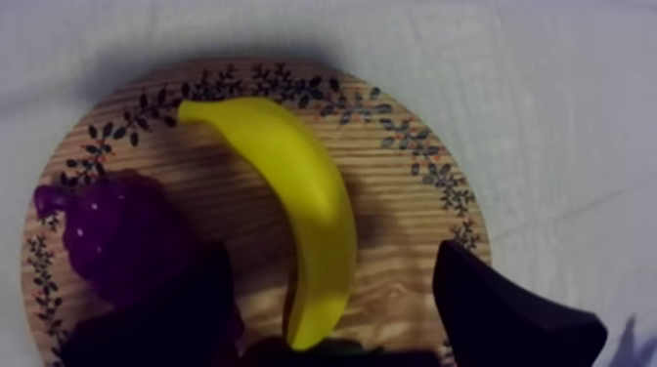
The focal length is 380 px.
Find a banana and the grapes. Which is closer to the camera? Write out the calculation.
Banana: at (303, 195), depth ~ 18.5 cm
Grapes: at (117, 235), depth ~ 15.9 cm
Comparison: 15.9 < 18.5
Closer: grapes
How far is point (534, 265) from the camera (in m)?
0.268
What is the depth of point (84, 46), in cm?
19.5
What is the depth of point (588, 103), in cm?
27.2
